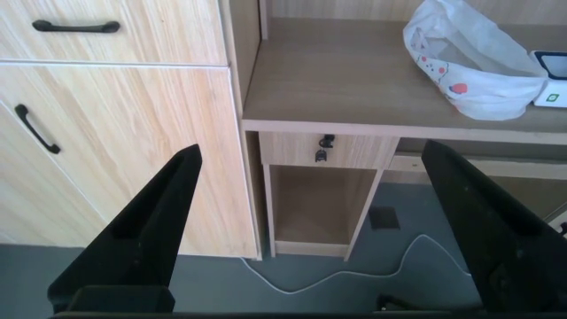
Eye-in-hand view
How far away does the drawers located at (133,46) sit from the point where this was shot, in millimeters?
~457 mm

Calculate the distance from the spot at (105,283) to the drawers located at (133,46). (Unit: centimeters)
~48.3 cm

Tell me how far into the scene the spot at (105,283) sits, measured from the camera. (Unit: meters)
~0.073 m

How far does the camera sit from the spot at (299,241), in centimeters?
~102.8 cm

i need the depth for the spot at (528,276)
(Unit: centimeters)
~7.4 cm

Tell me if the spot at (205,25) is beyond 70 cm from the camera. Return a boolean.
false

